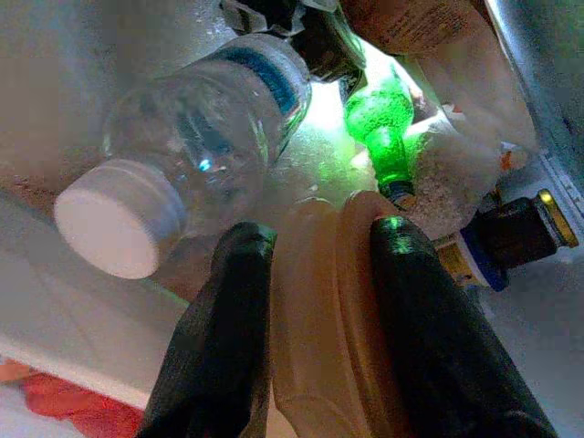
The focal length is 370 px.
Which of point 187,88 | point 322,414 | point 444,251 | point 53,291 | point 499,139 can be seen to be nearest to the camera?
point 322,414

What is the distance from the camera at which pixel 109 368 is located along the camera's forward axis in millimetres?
90

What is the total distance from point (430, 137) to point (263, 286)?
0.26 meters

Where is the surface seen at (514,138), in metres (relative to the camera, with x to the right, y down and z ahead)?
(0.171, -0.063, 0.286)

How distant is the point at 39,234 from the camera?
0.09m

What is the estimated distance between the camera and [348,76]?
298 mm

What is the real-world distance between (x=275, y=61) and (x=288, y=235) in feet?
0.30

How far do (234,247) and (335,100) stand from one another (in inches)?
10.15

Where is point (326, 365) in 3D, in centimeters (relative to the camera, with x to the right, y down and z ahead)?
(0.6, 2.6, 6.4)

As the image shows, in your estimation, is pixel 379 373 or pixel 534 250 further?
pixel 534 250

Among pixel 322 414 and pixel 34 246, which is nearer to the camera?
pixel 322 414

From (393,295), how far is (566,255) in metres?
0.40

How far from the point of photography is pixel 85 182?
0.08 m

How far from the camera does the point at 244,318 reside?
0.07 meters

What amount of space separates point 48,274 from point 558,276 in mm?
430

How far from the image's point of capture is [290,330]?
0.07 metres

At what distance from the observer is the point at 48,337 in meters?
0.08

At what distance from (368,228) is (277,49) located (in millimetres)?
105

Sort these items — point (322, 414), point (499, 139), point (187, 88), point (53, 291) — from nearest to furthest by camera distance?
point (322, 414)
point (53, 291)
point (187, 88)
point (499, 139)

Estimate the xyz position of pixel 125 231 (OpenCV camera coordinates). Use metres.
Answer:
(-0.036, 0.003, 0.078)

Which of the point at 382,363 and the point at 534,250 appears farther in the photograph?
the point at 534,250

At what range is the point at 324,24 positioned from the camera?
24.5cm

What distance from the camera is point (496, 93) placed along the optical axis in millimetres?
255
